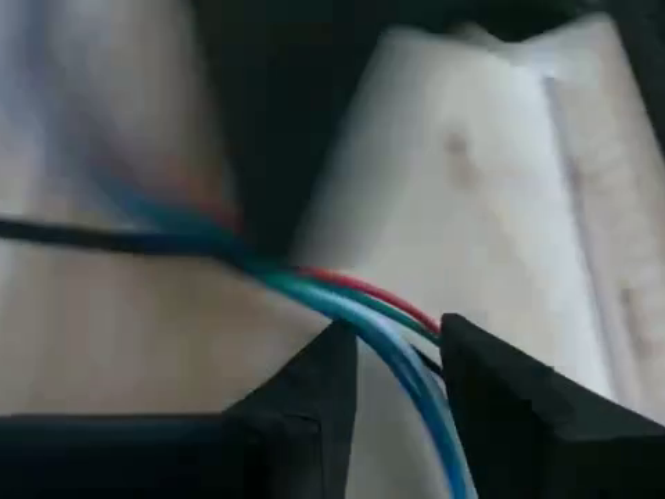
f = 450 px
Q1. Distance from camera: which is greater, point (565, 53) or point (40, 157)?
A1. point (565, 53)

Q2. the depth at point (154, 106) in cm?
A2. 13.1 centimeters

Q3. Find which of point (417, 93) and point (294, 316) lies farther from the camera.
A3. point (417, 93)

